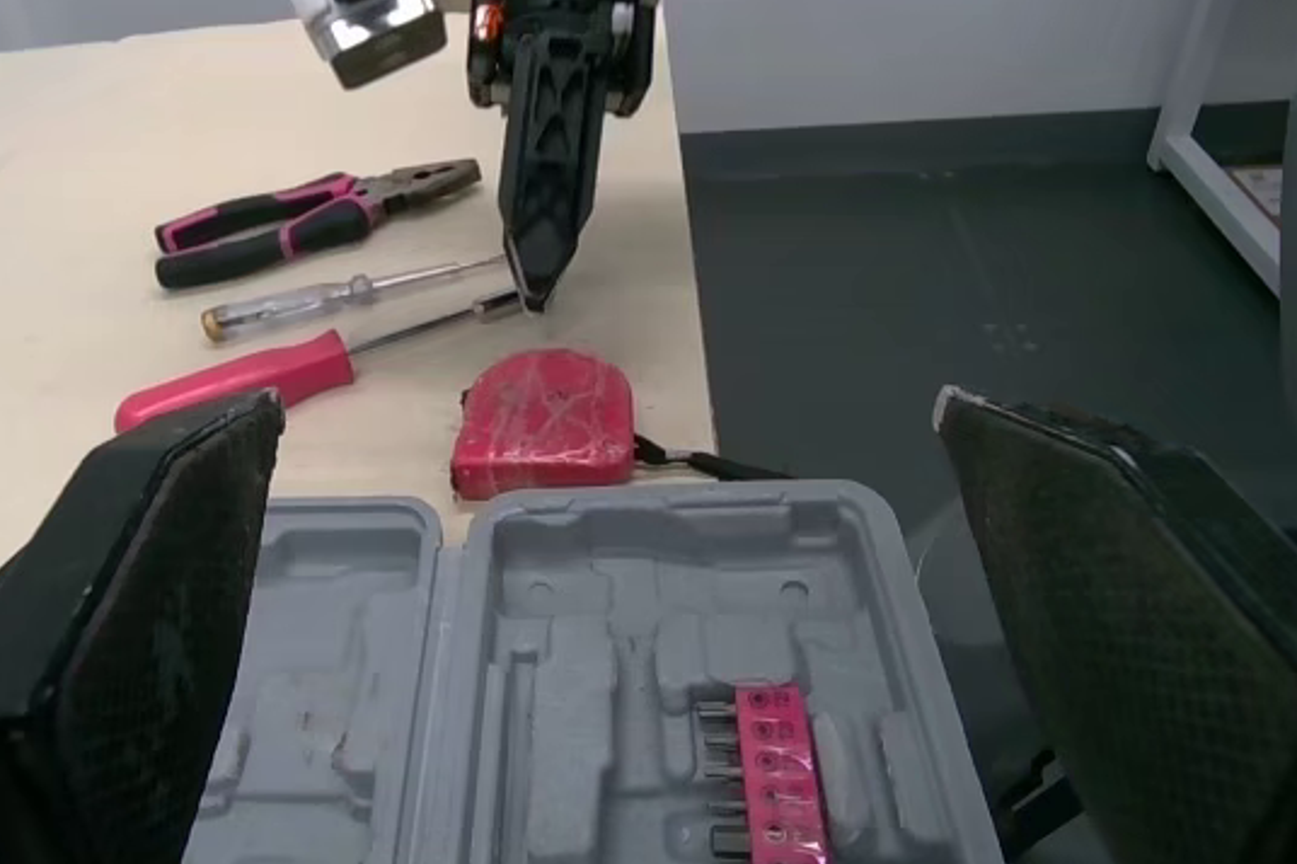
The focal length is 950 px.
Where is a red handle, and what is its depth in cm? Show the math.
Position in the image: (298, 371)
Opposite edges: (114, 427), (346, 357)
Size in the image = √((346 − 114)² + (427 − 357)²) = 242 px
Actual size ≈ 8.6 cm
Depth = focal length × actual size / size in the image = 950 × 8.6 / 242 = 33.8 cm
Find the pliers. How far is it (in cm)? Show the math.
Position in the image: (250, 233)
Opposite edges: (154, 262), (477, 166)
Size in the image = √((477 − 154)² + (262 − 166)²) = 337 px
Actual size ≈ 15.3 cm
Depth = focal length × actual size / size in the image = 950 × 15.3 / 337 = 43.1 cm
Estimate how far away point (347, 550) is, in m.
0.290
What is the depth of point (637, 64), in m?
0.308
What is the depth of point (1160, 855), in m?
0.067
